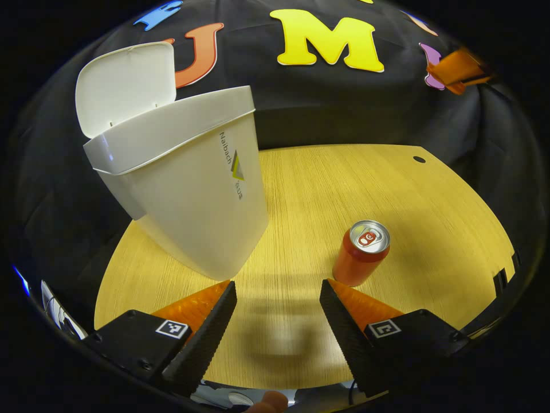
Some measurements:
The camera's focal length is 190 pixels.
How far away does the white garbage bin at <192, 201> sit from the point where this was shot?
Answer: about 170 millimetres
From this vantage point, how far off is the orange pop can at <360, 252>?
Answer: about 179 millimetres
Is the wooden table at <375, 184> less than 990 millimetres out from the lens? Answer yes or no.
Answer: yes
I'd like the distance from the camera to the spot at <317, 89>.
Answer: about 418 millimetres
